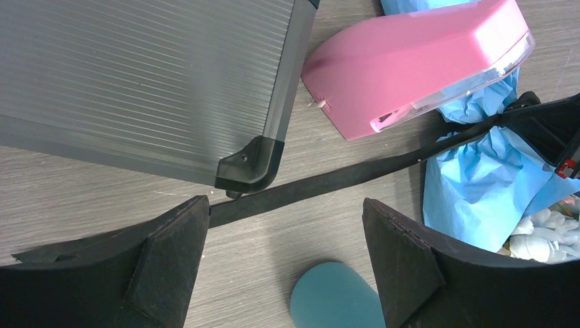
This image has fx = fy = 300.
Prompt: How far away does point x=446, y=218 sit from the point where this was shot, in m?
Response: Around 0.349 metres.

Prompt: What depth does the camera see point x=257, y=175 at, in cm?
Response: That's 23.9 centimetres.

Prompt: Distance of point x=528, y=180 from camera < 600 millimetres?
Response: yes

